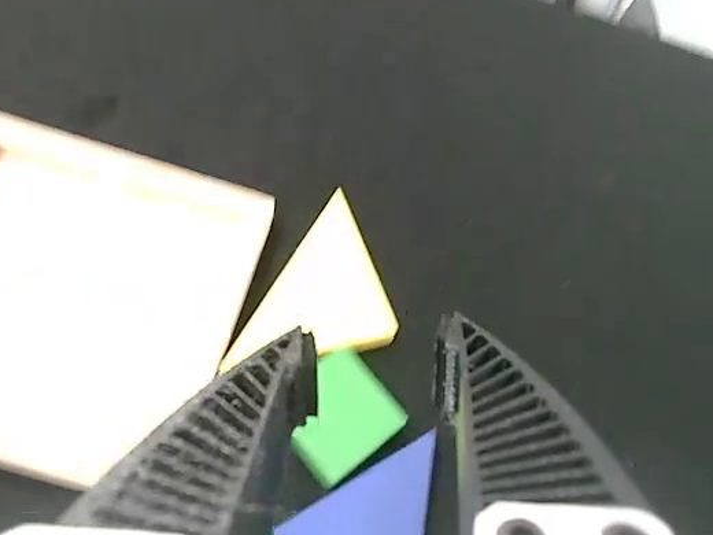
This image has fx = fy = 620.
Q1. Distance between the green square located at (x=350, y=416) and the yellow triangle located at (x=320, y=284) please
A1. Straight line: 0.054m.

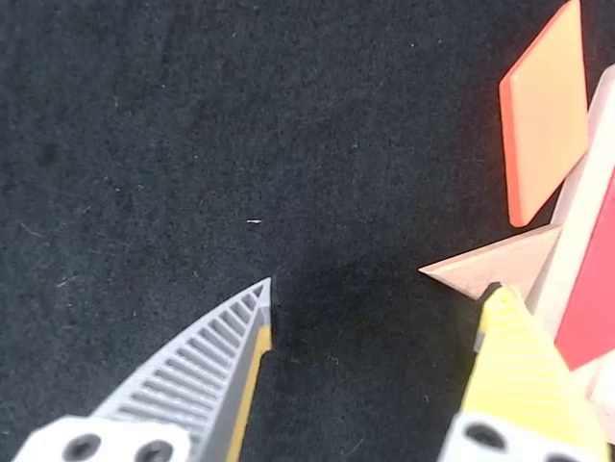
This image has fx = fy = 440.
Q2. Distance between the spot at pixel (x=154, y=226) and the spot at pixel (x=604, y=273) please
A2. Straight line: 0.146m.

